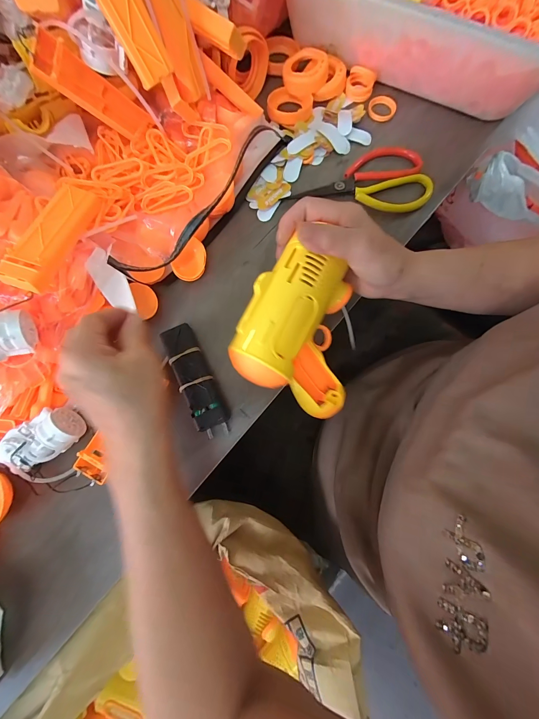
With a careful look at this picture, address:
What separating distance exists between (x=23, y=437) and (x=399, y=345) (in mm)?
461

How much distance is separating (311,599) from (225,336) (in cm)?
28.0

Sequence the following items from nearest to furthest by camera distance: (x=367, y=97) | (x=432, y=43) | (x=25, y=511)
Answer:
(x=25, y=511), (x=432, y=43), (x=367, y=97)

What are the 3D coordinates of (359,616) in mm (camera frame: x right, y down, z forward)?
(117, 334, 363)

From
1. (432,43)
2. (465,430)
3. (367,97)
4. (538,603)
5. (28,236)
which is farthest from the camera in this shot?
(367,97)

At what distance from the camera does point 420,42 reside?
0.994ft

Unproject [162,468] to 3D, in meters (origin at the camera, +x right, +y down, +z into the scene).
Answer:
(-0.070, 0.072, 0.183)

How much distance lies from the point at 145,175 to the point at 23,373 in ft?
0.76

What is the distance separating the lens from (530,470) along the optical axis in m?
0.14

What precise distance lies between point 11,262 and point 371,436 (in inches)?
14.10

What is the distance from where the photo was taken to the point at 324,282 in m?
0.23

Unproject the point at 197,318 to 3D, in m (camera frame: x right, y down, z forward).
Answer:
(-0.080, -0.045, 0.308)

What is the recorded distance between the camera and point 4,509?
0.26m

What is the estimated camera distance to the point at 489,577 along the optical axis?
0.13 m

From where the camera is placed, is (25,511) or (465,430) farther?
(25,511)

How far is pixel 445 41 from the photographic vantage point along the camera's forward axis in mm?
290

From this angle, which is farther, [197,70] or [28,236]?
[197,70]

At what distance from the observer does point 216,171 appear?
0.30m

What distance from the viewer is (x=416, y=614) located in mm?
146

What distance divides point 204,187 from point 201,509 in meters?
0.35

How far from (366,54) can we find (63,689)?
746 millimetres

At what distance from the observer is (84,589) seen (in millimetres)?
247

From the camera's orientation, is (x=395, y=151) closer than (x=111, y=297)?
No
